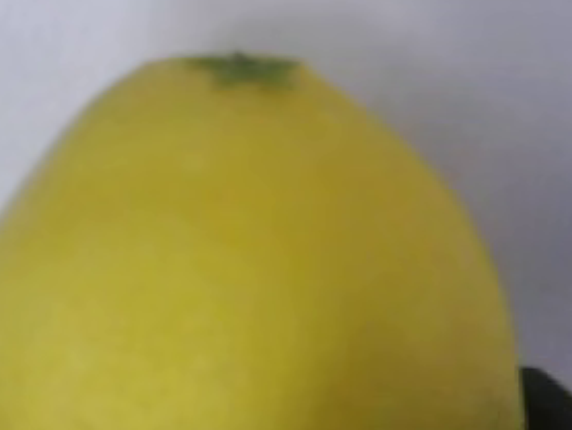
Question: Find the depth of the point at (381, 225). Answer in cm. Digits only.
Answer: 9.2

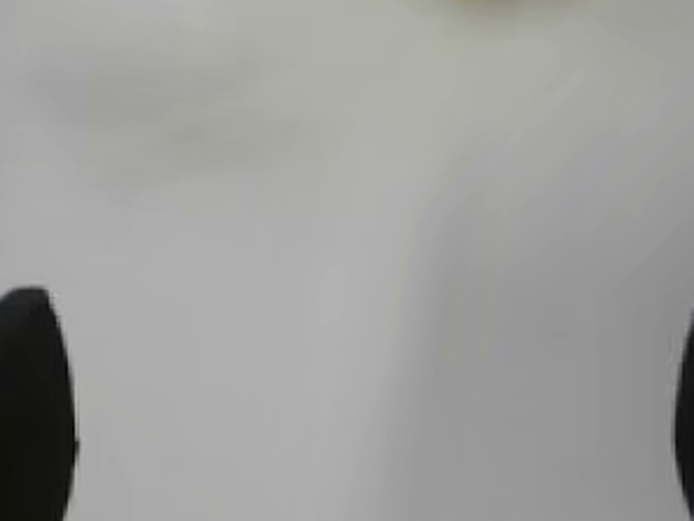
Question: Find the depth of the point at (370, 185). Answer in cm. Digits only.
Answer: 30.1

